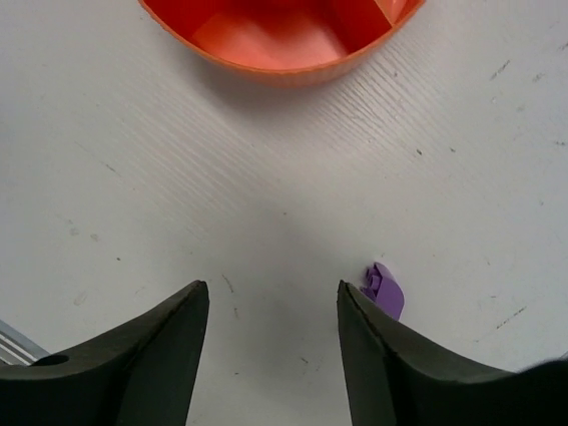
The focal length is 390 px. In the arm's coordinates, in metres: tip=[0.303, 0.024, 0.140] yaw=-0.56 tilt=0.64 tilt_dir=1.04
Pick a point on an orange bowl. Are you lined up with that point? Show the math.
Orange bowl: pixel (280, 42)
Spot straight below the gripper: (283, 224)
Gap right in the picture: about -0.002 m
Gap up in the picture: about 0.114 m
Picture right, in the arm's axes = (cos(yaw), sin(yaw)) = (cos(-0.56), sin(-0.56)) = (0.847, -0.531)
Picture up, in the arm's axes = (-sin(yaw), cos(yaw)) = (0.531, 0.847)
Move = gap right * picture right + gap up * picture up = -0.002 * (0.847, -0.531) + 0.114 * (0.531, 0.847) = (0.059, 0.098) m
Goal = tip + move = (0.303, 0.024) + (0.059, 0.098) = (0.362, 0.122) m
Length of the move = sqrt(0.059^2 + 0.098^2) = 0.114 m
Lined up (within 0.02 m)? 0.114 >= 0.02, so no
